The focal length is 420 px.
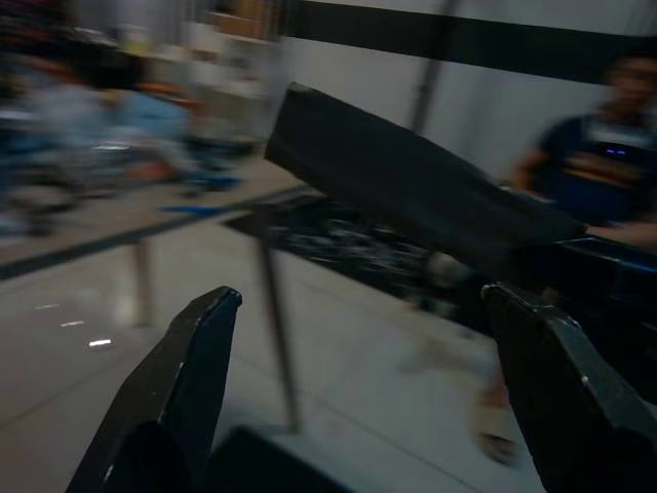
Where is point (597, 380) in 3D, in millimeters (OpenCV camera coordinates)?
(45, 23, 70)

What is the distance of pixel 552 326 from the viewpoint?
0.080 m

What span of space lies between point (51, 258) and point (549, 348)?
434 mm

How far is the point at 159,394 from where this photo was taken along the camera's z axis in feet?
0.222

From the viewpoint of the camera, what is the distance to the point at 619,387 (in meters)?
0.069

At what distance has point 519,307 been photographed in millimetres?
91

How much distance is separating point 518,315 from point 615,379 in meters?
0.023

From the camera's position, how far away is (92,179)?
1.792ft

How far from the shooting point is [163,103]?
31.20 inches

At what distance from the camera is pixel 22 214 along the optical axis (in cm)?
45.0

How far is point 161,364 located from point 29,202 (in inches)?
20.40

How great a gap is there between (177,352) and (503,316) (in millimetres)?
72

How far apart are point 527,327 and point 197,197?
1.839 ft

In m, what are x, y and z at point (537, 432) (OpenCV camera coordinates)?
(0.040, 0.037, 0.080)

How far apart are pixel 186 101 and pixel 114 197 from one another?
41.4 centimetres

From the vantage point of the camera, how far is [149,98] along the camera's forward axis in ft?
2.565

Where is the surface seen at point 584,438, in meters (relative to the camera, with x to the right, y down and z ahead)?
(0.041, 0.032, 0.067)

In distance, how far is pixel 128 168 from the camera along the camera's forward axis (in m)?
0.589
